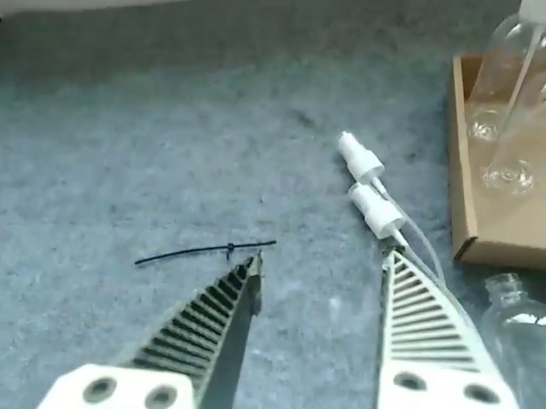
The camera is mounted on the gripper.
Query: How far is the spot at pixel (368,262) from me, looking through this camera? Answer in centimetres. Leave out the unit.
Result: 26.4
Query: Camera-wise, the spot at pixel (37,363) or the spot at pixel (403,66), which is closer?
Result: spot at pixel (37,363)
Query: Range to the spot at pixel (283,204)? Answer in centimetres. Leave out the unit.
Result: 29.7
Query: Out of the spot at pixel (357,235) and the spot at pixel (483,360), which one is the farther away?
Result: spot at pixel (357,235)
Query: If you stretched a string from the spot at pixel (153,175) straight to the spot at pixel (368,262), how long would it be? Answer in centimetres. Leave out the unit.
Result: 19.5
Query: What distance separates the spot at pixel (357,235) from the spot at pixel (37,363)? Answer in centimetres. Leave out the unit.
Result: 24.5
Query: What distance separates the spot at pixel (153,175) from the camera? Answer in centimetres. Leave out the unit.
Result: 33.4
